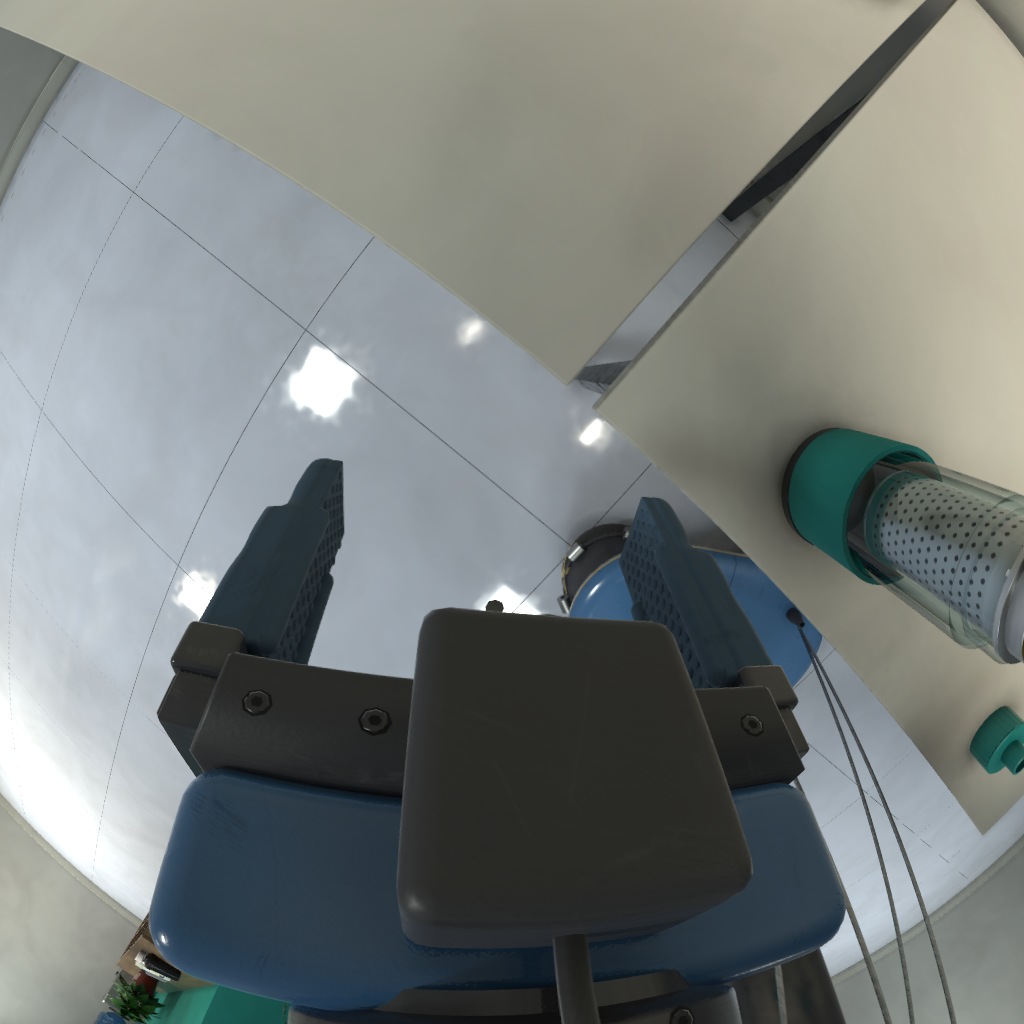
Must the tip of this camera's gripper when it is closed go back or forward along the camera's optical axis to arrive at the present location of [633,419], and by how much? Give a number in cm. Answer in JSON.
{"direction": "forward", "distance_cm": 10.7}

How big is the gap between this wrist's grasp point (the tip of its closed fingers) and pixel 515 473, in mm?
939

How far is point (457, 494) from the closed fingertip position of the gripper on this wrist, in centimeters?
96.4

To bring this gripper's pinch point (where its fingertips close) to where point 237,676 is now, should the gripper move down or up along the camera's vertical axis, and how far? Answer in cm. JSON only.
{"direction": "down", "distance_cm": 2.4}

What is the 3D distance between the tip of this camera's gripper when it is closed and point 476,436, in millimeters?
934

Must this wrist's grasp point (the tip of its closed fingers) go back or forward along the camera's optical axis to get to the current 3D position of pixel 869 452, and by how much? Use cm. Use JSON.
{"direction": "forward", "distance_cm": 3.9}

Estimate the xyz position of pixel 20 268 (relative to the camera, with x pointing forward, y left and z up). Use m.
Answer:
(0.969, 1.770, 0.877)

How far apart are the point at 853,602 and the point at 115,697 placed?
2269mm

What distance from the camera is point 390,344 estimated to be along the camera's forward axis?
1.027 m

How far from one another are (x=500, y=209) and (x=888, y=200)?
0.850 feet

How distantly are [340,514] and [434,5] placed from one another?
0.330 meters

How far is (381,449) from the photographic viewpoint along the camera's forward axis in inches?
43.09

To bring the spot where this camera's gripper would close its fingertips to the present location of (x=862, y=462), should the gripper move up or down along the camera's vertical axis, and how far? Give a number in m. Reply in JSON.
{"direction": "up", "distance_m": 0.025}

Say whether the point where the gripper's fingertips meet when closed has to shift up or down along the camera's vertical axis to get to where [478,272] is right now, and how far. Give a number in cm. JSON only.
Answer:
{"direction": "up", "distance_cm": 13.2}

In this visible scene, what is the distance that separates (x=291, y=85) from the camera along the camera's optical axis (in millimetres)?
212

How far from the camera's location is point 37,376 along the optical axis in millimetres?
1079

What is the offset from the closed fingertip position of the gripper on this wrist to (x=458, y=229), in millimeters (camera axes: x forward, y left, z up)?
(83, 23, 157)

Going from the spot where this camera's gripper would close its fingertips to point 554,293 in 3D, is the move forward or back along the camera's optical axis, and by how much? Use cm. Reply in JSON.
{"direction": "forward", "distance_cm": 9.0}

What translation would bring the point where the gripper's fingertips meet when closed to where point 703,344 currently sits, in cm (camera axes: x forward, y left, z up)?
(9.3, -11.4, 9.5)

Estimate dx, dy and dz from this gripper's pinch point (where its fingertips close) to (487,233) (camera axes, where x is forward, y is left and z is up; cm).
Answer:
(8.3, 0.6, 15.4)
